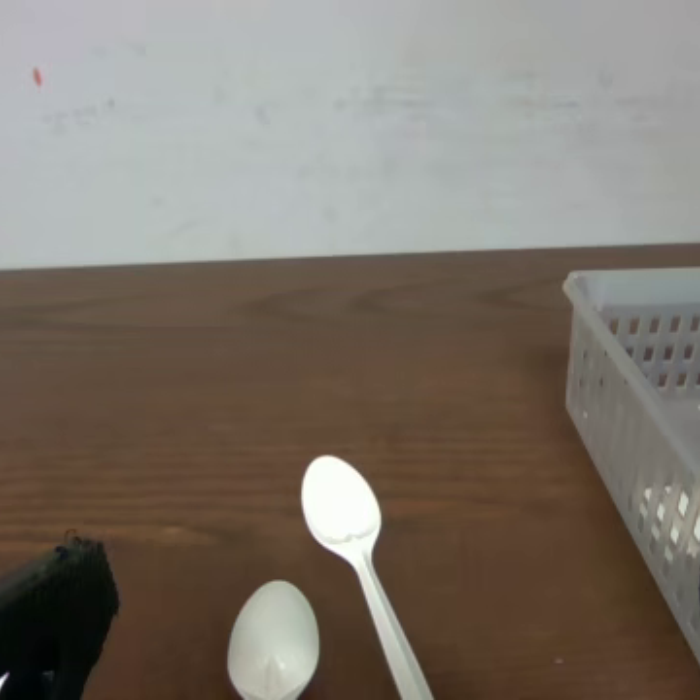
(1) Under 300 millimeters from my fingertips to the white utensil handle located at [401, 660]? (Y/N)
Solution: Y
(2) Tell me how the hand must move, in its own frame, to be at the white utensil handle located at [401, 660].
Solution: 2 millimeters to the right, 157 millimeters down, 107 millimeters forward
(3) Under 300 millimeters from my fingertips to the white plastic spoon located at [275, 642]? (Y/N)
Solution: Y
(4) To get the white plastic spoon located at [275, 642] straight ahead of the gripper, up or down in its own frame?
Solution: down
